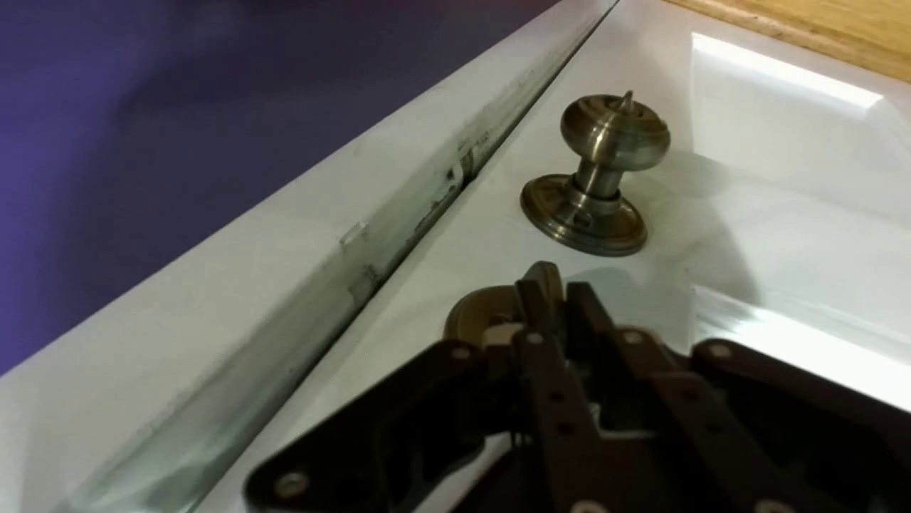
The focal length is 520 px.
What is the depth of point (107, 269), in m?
0.178
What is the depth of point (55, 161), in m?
0.215
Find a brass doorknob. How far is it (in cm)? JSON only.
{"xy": [615, 132], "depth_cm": 23.5}
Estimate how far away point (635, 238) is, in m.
0.262
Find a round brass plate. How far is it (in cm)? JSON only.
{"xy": [608, 236], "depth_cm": 25.6}
